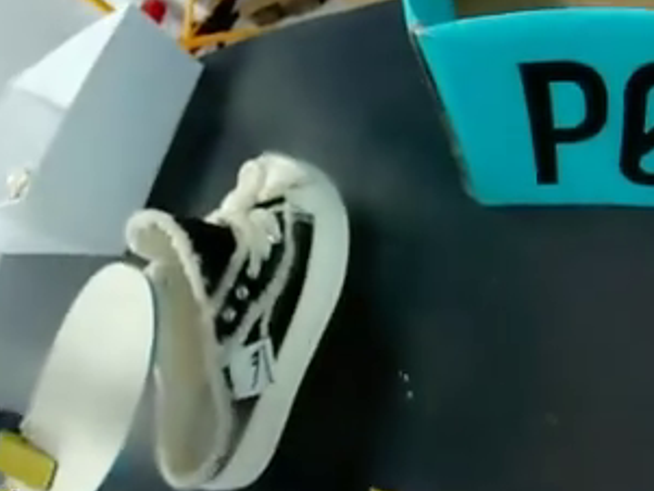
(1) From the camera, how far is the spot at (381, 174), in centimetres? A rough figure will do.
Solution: Estimated at 37 cm.
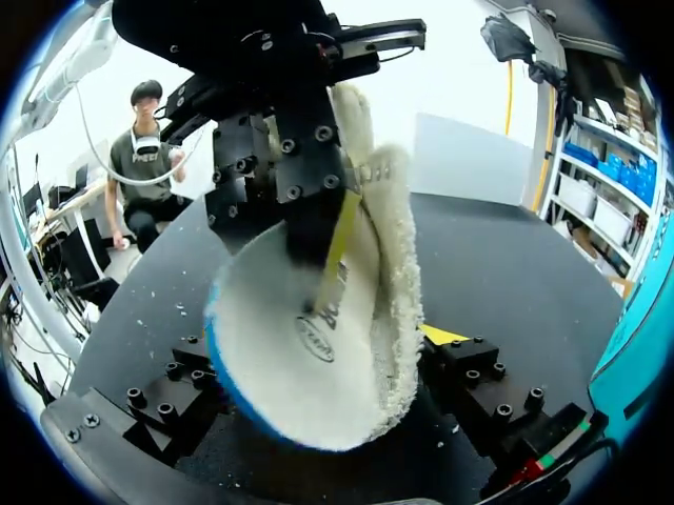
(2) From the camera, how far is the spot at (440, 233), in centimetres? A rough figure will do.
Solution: Estimated at 24 cm.
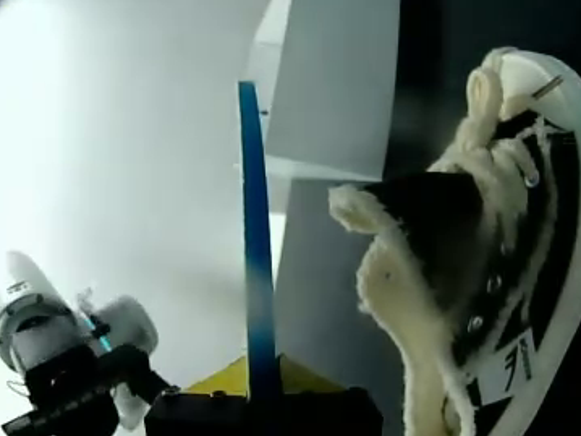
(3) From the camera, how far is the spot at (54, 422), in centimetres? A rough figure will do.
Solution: Estimated at 17 cm.
